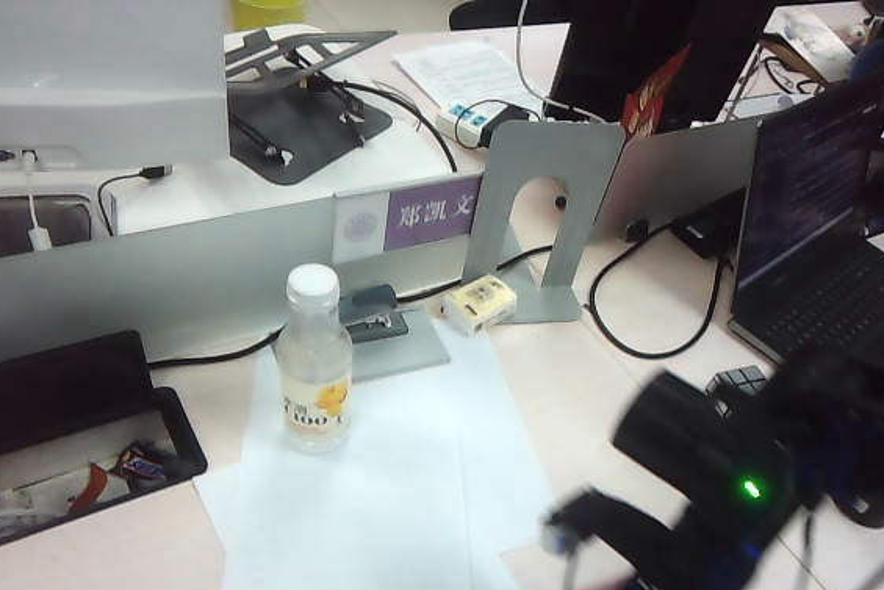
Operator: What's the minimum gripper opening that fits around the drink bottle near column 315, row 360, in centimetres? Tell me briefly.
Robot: Close to 6.7 centimeters.
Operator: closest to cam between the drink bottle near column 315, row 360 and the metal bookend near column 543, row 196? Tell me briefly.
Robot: The drink bottle is closest.
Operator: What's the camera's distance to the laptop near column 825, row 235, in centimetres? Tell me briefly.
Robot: Close to 105.6 centimeters.
